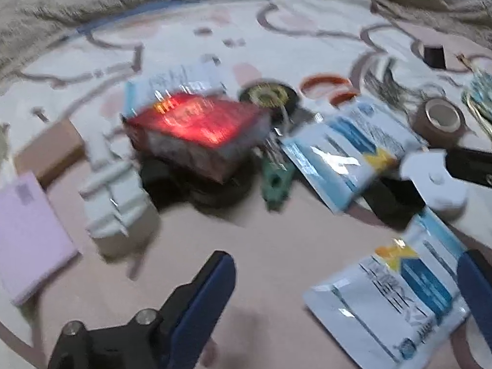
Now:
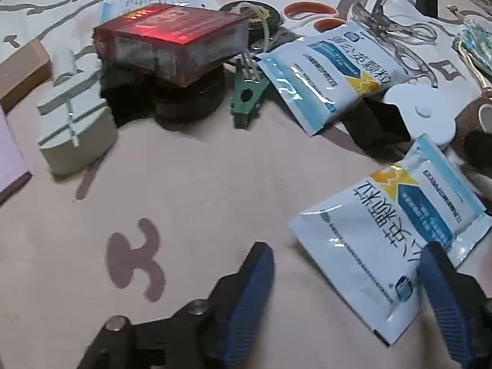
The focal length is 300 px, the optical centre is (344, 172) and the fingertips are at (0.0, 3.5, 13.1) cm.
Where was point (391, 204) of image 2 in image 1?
[394, 276]
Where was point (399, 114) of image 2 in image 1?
[413, 186]
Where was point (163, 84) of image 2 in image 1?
[199, 177]
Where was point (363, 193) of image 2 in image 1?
[368, 268]
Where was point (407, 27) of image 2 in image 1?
[416, 90]
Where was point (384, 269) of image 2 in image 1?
[388, 333]
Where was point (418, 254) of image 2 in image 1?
[419, 318]
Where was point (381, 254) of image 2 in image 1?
[385, 320]
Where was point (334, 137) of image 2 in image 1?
[357, 214]
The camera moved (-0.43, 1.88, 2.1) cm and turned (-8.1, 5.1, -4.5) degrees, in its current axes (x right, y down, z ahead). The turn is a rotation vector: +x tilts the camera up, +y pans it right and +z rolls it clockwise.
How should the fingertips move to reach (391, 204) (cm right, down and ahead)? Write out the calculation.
Match in image 1: (394, 276)
Lens distortion: too large to triangulate
Depth by eye: about 13.7 cm
Right of the camera = (x - centre x) * depth / focal length = (391 - 344) * 13.7 / 300 = 2.1 cm
Down from the camera = (y - centre y) * depth / focal length = (204 - 172) * 13.7 / 300 = 1.5 cm
Offset = (right, down, depth) - fingertips = (2.1, 1.5, 13.7) - (0.0, 3.5, 13.1) = (2.1, -2.0, 0.6) cm
Between the fingers? maybe
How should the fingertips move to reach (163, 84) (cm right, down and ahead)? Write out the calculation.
Match in image 1: (199, 177)
Lens distortion: too large to triangulate
Depth by eye: about 13.3 cm
Right of the camera: about -9.5 cm
Down from the camera: about -4.6 cm
Offset = (right, down, depth) - fingertips = (-9.5, -4.6, 13.3) - (0.0, 3.5, 13.1) = (-9.5, -8.1, 0.2) cm
Between the fingers? no
